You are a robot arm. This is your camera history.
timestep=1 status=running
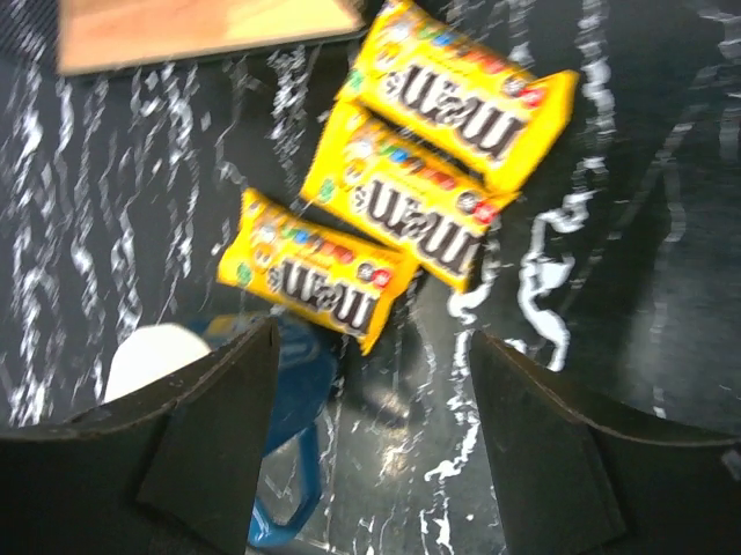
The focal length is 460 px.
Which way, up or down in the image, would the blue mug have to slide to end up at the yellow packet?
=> Up.
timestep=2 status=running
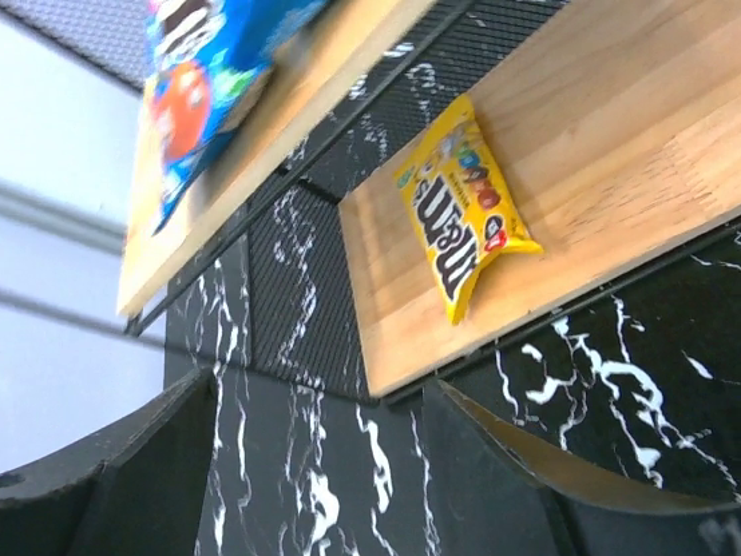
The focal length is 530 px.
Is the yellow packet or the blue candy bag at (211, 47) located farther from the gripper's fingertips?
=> The yellow packet.
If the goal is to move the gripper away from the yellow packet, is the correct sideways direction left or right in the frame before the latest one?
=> Right.
